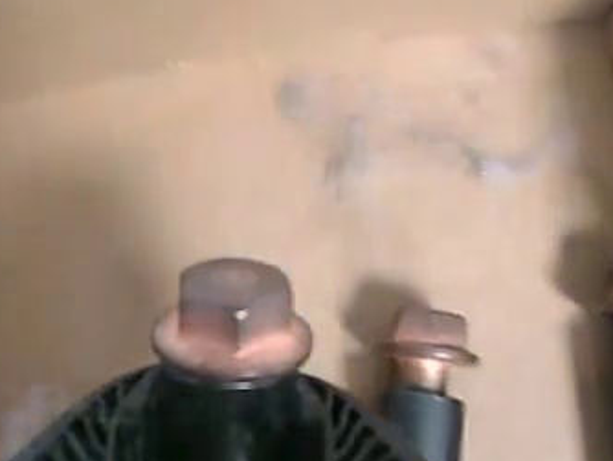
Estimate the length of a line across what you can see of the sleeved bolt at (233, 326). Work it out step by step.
Real span ≈ 1.7 cm
Edges: (233, 259), (233, 379)
Span in the image = 379 - 259 = 120 px
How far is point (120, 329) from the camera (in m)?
0.184
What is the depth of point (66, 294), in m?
0.186
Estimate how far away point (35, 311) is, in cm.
18.6
